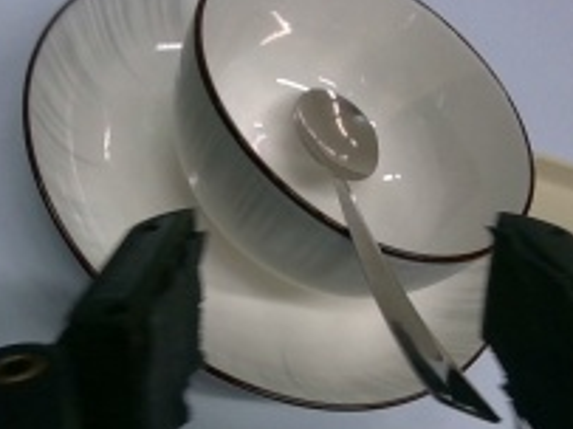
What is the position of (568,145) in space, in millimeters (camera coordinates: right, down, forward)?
(167, -41, 364)

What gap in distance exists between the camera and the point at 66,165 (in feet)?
0.61

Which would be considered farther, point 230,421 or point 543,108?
point 543,108

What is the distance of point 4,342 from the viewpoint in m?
0.17

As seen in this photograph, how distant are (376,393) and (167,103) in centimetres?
12.9

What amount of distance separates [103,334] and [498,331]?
0.06 meters

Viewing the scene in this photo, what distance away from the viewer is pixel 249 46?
0.20m

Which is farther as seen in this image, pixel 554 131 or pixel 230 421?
pixel 554 131

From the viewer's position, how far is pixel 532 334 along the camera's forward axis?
0.293ft

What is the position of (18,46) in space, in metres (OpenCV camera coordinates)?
(-0.098, -0.061, 0.225)

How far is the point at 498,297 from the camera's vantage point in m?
0.10

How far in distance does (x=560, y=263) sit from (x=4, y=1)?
8.83 inches

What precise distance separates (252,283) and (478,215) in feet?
0.24

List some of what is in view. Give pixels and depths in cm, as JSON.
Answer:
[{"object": "bowl", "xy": [430, 111], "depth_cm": 21.9}]

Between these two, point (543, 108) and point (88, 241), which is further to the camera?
point (543, 108)

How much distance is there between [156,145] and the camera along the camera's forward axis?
22.1cm

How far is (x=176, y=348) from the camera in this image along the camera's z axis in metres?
0.08

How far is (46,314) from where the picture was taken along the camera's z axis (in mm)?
177
